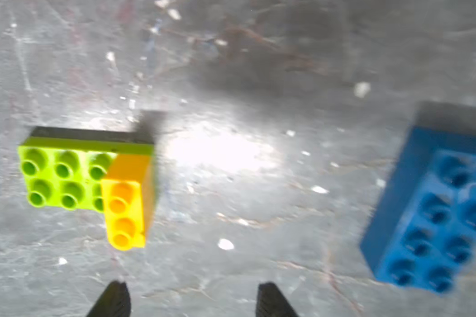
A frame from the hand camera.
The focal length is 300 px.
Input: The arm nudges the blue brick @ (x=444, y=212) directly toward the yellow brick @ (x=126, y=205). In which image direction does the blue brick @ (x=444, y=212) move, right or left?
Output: left
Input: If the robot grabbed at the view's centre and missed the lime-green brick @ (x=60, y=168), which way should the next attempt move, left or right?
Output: left
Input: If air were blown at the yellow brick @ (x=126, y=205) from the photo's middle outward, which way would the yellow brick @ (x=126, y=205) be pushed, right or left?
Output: left
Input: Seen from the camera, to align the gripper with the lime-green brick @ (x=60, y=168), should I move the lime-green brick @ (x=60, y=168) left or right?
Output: right
